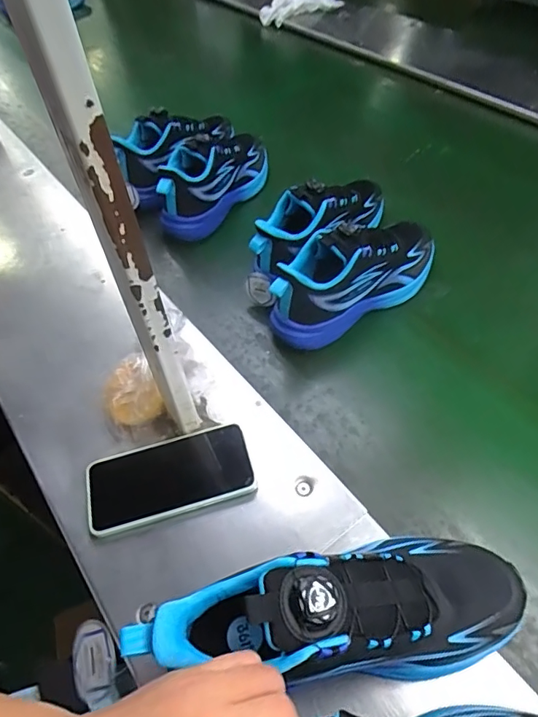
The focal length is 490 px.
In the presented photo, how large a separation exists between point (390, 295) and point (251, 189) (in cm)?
32.5

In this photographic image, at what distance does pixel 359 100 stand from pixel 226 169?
89.8 centimetres

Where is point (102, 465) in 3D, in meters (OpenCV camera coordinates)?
(-0.166, 0.107, 0.484)

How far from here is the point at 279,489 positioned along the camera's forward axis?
47.3cm

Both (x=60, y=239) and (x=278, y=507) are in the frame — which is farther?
(x=60, y=239)

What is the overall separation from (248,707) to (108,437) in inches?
12.94

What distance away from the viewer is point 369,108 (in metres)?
1.438

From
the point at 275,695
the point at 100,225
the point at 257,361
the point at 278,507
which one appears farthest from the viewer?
the point at 257,361

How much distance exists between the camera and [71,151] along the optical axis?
0.269 meters

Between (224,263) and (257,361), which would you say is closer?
(257,361)

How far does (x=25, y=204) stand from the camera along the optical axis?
0.783 m

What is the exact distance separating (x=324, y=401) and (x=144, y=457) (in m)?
0.207

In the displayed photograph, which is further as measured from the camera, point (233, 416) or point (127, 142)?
point (127, 142)

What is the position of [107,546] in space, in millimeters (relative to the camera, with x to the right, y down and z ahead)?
(-149, 173, 448)

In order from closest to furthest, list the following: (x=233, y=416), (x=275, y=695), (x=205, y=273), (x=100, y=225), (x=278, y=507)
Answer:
(x=275, y=695)
(x=100, y=225)
(x=278, y=507)
(x=233, y=416)
(x=205, y=273)

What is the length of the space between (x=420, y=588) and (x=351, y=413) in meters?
0.227

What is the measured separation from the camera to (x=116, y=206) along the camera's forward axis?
0.292m

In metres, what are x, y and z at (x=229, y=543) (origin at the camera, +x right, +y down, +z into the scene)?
(-0.037, 0.172, 0.451)

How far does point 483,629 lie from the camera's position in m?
0.342

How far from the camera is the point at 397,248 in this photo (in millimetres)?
607

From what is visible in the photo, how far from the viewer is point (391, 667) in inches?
13.48

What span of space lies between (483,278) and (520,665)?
444 mm

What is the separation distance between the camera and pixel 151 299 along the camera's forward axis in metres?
0.361
